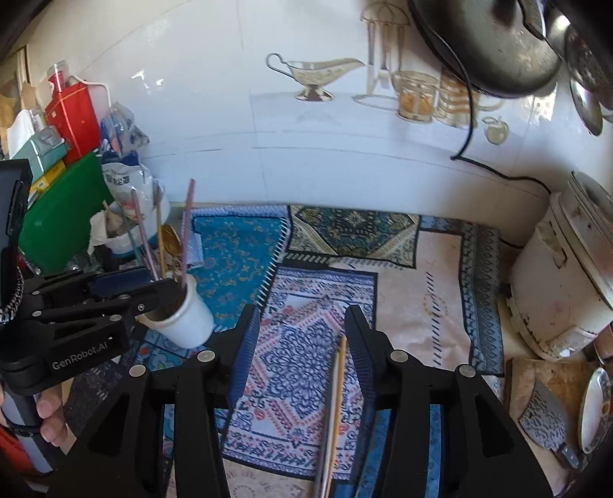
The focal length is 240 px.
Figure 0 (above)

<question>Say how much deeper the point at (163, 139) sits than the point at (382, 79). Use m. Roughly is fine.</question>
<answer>approx. 0.14 m</answer>
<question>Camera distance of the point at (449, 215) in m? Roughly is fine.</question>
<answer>approx. 0.36 m</answer>
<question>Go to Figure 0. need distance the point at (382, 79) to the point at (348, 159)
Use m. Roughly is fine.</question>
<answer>approx. 0.14 m</answer>
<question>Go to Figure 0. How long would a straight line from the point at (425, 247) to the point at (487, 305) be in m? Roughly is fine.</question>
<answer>approx. 0.17 m</answer>
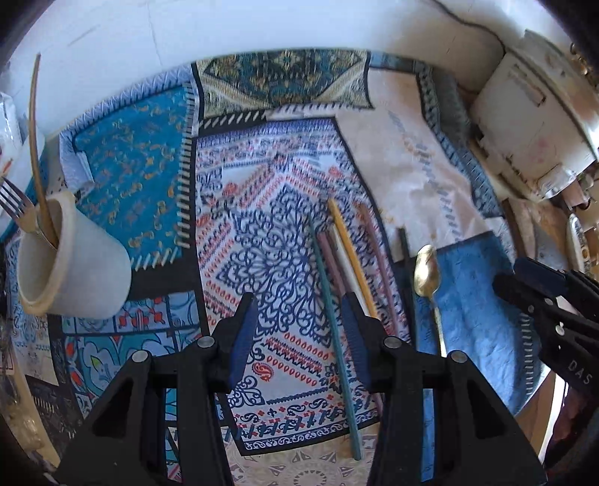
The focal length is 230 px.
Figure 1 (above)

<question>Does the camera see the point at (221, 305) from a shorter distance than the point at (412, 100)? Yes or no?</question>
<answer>yes</answer>
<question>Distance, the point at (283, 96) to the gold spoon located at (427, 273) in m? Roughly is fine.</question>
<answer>approx. 0.28 m</answer>
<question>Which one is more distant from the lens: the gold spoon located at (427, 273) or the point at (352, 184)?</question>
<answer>the point at (352, 184)</answer>
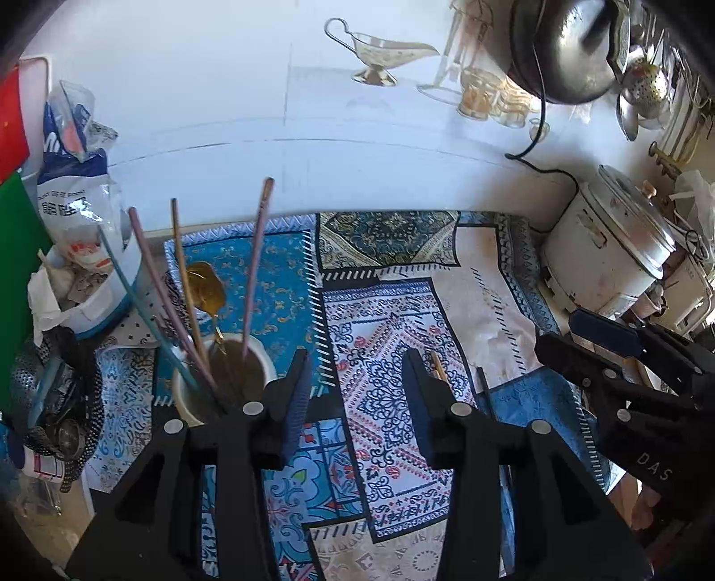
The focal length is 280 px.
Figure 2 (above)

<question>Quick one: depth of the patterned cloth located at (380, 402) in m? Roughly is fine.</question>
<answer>approx. 0.29 m</answer>
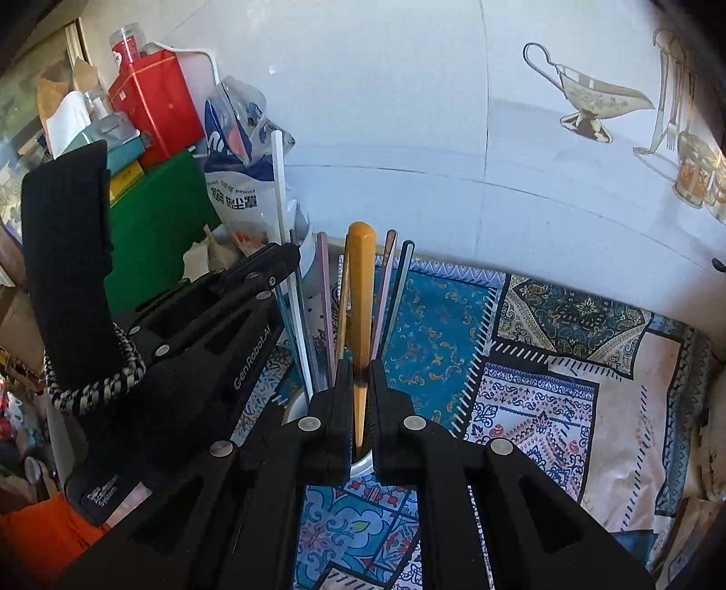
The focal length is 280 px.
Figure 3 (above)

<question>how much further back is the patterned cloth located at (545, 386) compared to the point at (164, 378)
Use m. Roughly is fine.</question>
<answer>approx. 0.19 m</answer>
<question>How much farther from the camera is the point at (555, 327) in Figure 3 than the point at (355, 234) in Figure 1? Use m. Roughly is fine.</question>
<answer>0.11 m</answer>
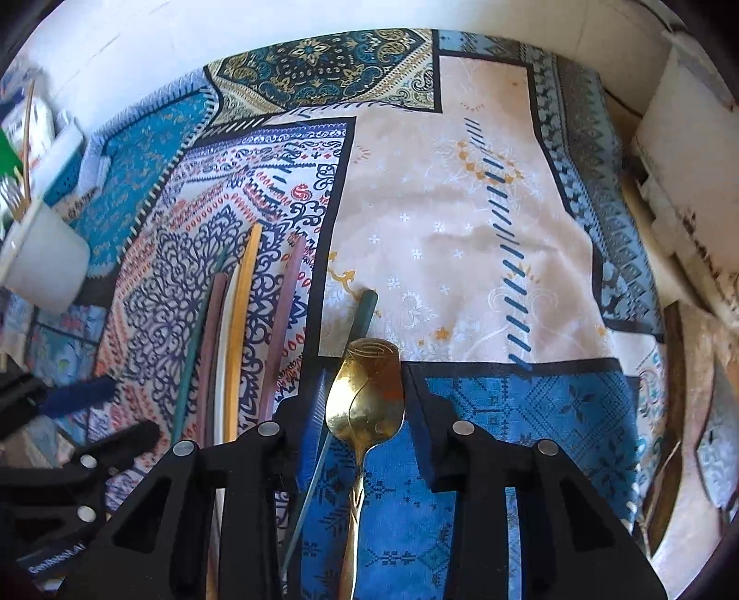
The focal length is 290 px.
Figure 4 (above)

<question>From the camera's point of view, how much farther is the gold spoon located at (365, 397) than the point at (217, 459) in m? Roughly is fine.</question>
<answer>approx. 0.04 m</answer>
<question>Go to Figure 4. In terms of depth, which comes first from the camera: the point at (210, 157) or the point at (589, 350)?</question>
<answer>the point at (589, 350)</answer>
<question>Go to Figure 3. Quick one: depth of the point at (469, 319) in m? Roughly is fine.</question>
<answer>approx. 0.35 m</answer>
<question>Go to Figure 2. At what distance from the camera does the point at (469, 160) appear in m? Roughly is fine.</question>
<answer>approx. 0.36 m</answer>
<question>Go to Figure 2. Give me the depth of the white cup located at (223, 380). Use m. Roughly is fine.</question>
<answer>approx. 0.22 m</answer>
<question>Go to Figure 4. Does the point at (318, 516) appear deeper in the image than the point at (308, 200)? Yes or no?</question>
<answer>no</answer>
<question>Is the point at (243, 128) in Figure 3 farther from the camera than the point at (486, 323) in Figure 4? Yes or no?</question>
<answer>yes</answer>
